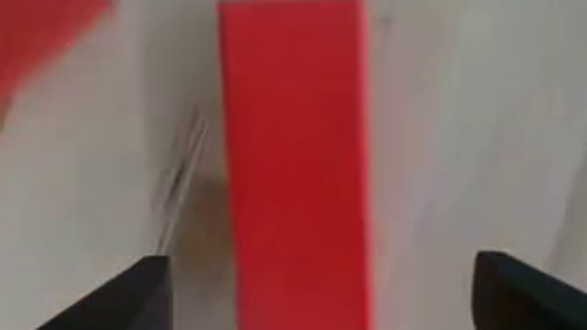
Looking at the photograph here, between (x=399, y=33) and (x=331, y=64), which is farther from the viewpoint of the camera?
(x=399, y=33)

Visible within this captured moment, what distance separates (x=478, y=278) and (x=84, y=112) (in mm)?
98

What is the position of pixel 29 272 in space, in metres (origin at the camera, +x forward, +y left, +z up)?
(0.165, 0.062, -0.025)

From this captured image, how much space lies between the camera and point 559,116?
0.164m

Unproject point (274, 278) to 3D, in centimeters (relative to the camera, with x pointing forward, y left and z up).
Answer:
(14.3, 0.4, -2.3)

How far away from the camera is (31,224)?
0.164 m

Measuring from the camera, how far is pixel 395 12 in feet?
0.524

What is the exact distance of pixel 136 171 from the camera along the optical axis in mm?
163

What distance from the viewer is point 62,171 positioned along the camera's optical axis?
16.2 centimetres

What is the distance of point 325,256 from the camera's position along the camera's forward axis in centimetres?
14.3

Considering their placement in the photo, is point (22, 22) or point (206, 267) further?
point (206, 267)

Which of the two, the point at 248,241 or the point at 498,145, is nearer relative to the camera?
the point at 248,241

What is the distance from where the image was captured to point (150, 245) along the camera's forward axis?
16.5 centimetres

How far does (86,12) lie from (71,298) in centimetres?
6.8

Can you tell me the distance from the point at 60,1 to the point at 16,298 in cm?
7.1

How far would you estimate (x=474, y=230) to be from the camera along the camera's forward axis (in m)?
0.167

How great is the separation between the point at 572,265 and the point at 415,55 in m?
0.062

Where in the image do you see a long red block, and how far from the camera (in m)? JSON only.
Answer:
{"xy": [296, 204], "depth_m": 0.142}
